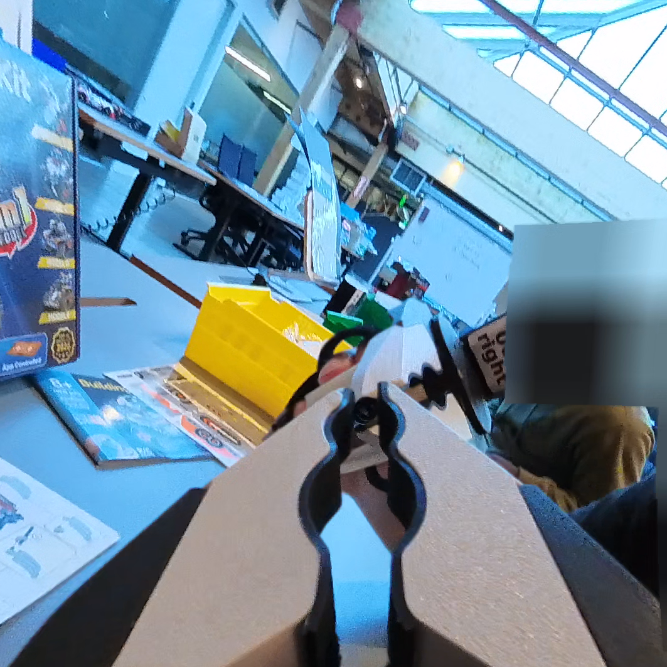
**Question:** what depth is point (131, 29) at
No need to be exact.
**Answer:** 569 cm from the camera.

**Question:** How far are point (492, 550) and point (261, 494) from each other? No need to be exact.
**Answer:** ~4 cm

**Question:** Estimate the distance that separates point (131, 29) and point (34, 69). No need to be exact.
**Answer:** Somewhere around 610 cm.

